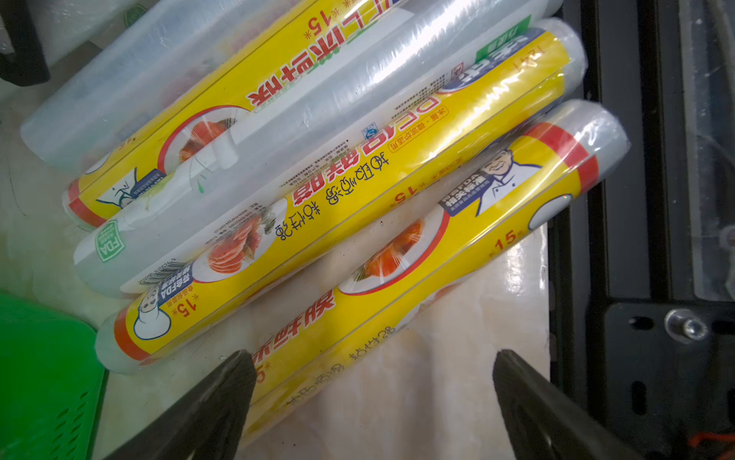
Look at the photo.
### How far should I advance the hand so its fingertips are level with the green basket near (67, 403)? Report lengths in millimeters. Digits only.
43

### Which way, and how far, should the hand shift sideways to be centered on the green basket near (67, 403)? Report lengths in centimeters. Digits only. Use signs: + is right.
-20.9

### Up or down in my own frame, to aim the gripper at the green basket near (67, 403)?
down

